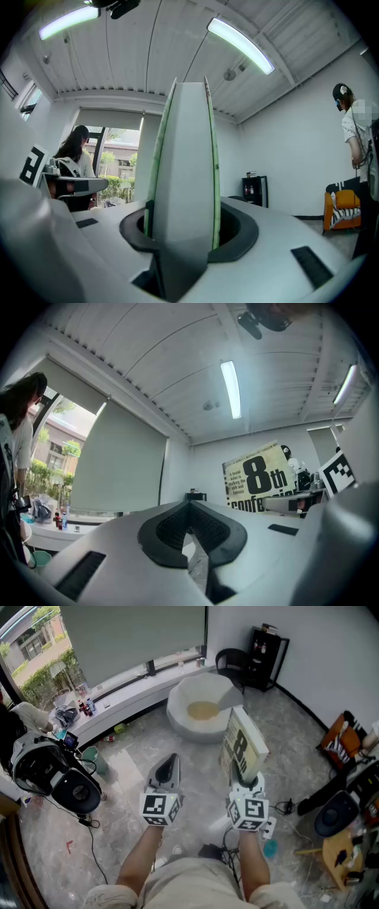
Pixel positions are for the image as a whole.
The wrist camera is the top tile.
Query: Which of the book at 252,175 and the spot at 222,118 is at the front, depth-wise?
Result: the book at 252,175
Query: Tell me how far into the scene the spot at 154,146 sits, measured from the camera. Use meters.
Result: about 1.85 m
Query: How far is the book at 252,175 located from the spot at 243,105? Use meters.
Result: about 1.91 m
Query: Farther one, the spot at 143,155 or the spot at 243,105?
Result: the spot at 243,105
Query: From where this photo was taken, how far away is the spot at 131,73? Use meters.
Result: about 1.25 m
